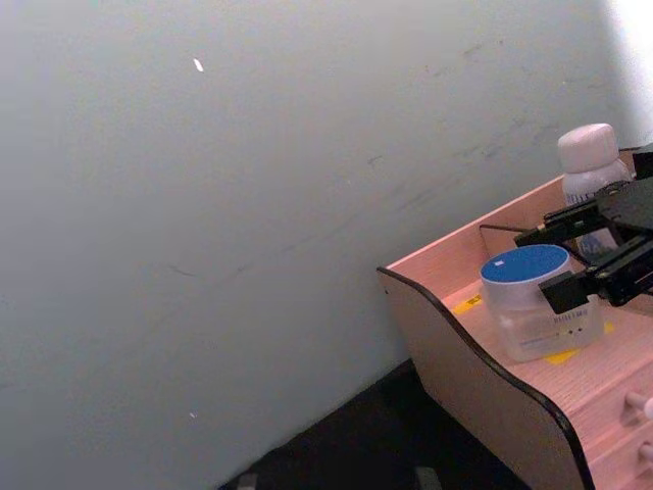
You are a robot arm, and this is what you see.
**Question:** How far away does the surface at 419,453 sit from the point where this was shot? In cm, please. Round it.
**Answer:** around 40cm

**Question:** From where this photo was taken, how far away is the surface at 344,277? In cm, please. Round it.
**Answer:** around 46cm

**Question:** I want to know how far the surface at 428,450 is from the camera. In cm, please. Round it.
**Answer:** around 40cm

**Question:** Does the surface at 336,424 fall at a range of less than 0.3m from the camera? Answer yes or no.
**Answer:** no

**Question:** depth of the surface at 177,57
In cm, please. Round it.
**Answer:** around 37cm

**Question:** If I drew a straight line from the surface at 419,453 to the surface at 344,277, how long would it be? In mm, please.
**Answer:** around 195mm

